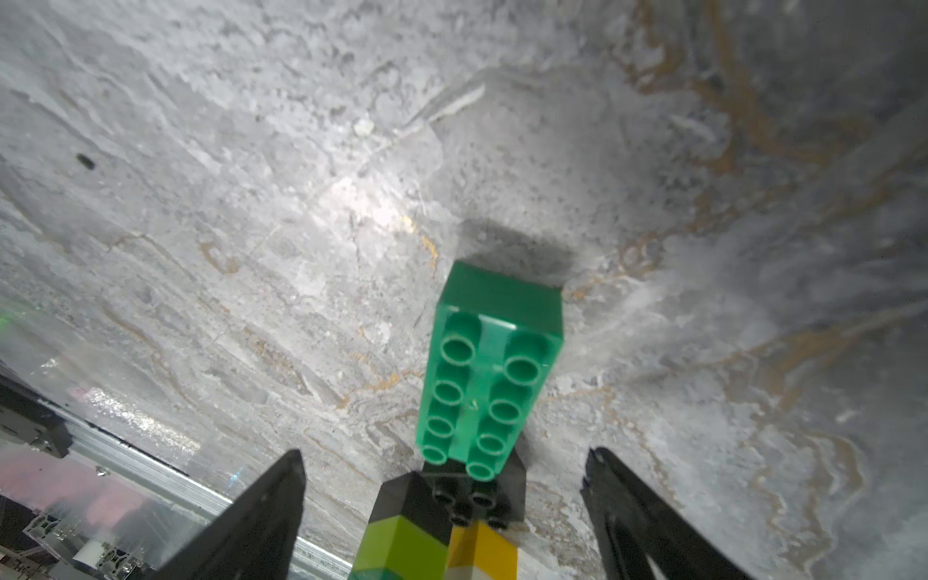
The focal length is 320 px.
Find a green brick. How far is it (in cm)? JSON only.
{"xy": [498, 333], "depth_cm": 7.9}
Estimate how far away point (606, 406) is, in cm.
11.1
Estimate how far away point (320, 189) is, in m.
0.092
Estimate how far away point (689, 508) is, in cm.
12.9
